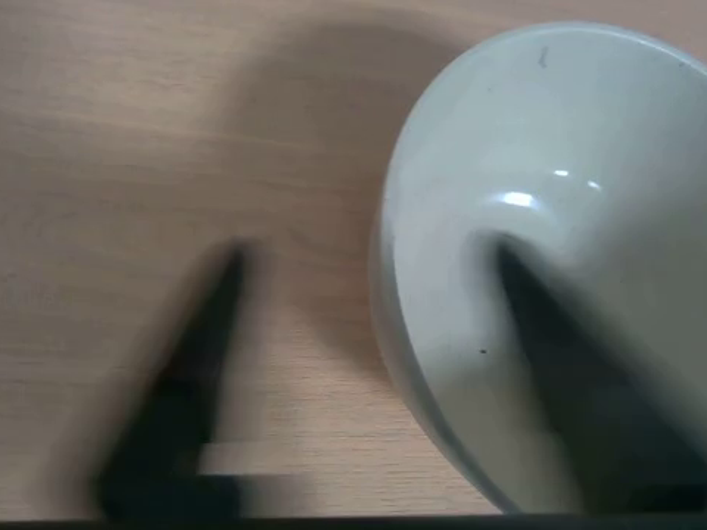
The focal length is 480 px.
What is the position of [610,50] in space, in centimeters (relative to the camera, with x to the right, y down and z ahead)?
(7.1, -6.0, 13.7)

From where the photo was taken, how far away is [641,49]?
0.137 meters

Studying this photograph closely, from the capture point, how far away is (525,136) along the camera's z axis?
6.19 inches

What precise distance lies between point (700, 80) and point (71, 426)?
19.6 cm

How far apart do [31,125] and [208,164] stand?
0.161ft

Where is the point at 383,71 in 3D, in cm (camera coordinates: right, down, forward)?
(1.0, -6.9, 17.3)

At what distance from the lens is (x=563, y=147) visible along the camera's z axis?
16.3 cm

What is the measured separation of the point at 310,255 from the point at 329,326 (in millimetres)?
22

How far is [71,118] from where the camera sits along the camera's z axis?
0.136m

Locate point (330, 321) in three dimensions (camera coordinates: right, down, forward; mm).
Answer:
(-7, 17, 144)

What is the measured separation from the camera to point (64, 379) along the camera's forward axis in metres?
0.119

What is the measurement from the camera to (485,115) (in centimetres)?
14.5

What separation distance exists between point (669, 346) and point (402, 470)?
10.3 cm

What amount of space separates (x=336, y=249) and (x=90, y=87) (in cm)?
8.7

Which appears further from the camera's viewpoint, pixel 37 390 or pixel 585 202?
pixel 585 202

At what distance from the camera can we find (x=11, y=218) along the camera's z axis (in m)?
0.124

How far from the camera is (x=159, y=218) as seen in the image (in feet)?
0.446

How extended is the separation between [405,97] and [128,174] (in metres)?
0.096

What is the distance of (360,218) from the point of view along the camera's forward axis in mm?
155

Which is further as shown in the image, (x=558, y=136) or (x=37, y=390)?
(x=558, y=136)
